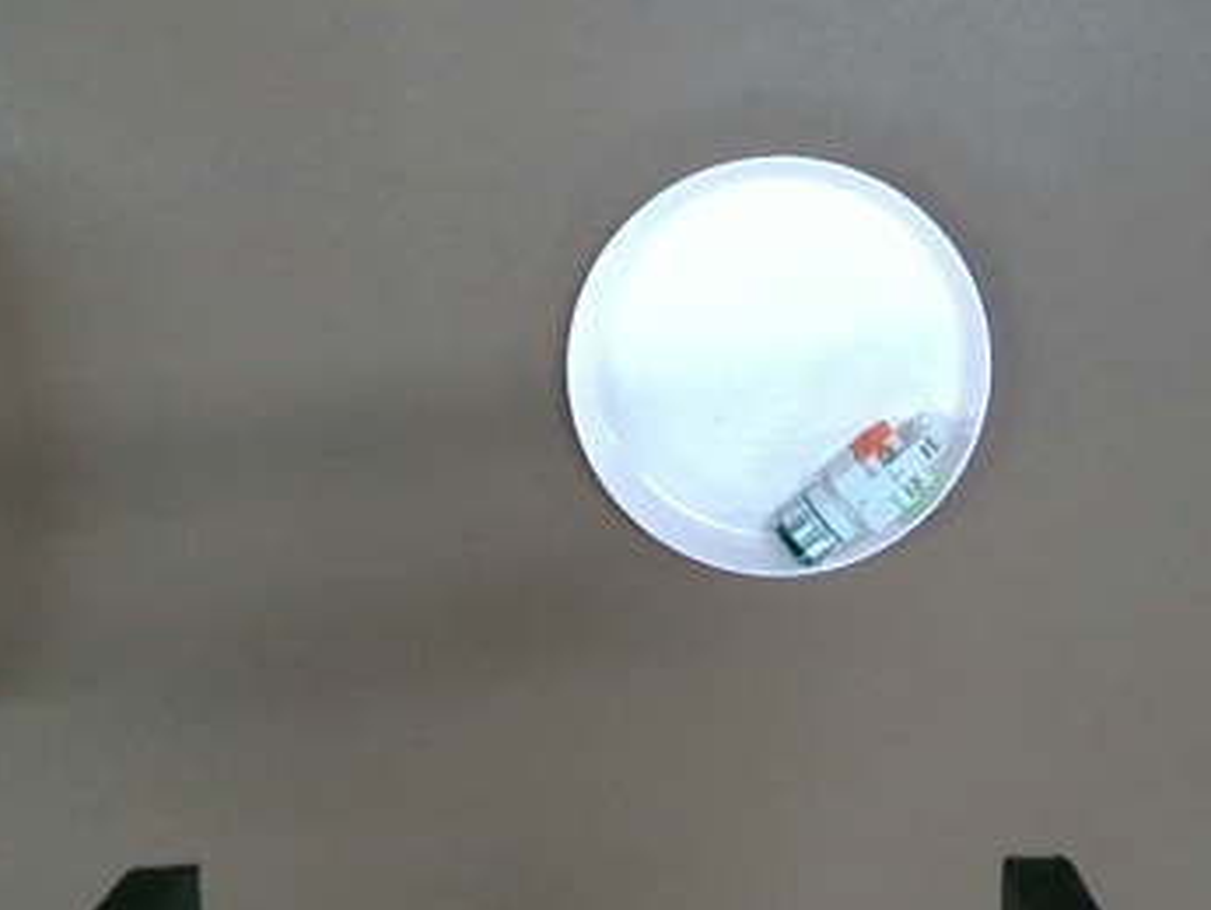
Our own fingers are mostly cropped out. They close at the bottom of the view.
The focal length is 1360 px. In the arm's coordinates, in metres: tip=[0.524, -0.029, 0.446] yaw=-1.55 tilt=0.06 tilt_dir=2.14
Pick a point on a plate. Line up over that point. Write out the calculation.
Plate: pixel (775, 309)
Where the gripper would land: (708, 383)
Offset right in the picture: about 0.030 m
Offset up in the picture: about 0.032 m
Picture right, in the arm's axes = (cos(yaw), sin(yaw)) = (cos(-1.55), sin(-1.55)) = (0.021, -1.000)
Picture up, in the arm's axes = (-sin(yaw), cos(yaw)) = (1.000, 0.021)
Move = offset right * picture right + offset up * picture up = 0.030 * (0.021, -1.000) + 0.032 * (1.000, 0.021) = (0.033, -0.029) m
Goal = tip + move = (0.524, -0.029) + (0.033, -0.029) = (0.557, -0.058) m
Distance to move = sqrt(0.033^2 + (-0.029)^2) = 0.044 m
Lined up before the move (within 0.02 m)? 0.044 >= 0.02, so no
